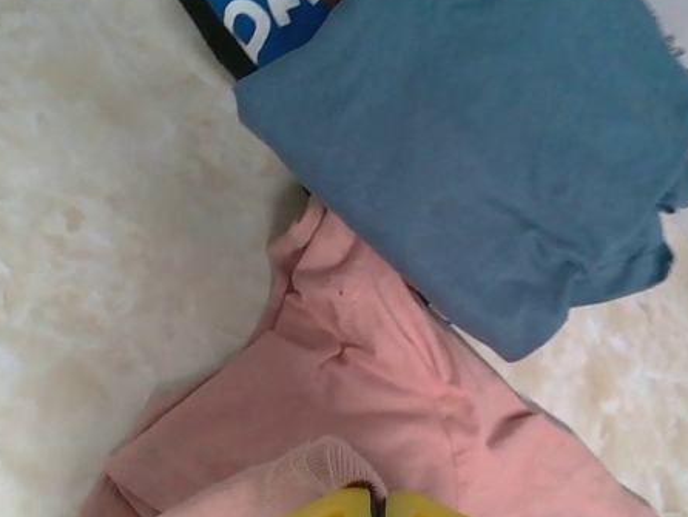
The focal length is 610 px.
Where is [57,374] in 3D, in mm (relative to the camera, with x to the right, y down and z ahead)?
(-143, 58, 305)

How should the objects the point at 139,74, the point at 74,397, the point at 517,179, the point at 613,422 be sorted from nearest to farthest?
the point at 74,397
the point at 517,179
the point at 139,74
the point at 613,422

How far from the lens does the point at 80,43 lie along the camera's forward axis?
357 mm

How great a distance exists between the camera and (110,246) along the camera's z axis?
334 mm

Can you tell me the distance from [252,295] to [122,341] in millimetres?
78

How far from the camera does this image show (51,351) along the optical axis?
30.7 cm

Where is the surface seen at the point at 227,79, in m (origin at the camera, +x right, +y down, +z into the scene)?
(-0.073, -0.112, 0.395)

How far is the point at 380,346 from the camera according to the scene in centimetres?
35.9

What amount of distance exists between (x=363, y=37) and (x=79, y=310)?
0.649 feet

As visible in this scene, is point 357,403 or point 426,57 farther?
point 357,403

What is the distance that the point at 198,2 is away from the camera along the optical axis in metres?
0.369

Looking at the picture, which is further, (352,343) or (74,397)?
(352,343)

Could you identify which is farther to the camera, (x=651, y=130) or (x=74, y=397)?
(x=651, y=130)

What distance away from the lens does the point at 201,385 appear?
329mm

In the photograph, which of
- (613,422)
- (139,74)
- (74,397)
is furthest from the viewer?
(613,422)

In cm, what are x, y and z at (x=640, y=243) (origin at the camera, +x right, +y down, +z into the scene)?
(17.3, -0.9, 34.7)

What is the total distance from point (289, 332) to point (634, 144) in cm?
22.3

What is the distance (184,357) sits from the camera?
336mm

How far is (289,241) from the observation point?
14.37 inches

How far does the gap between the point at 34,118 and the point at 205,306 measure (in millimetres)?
133

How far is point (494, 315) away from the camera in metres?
0.339

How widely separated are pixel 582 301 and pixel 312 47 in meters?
0.209

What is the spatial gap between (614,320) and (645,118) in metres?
0.229
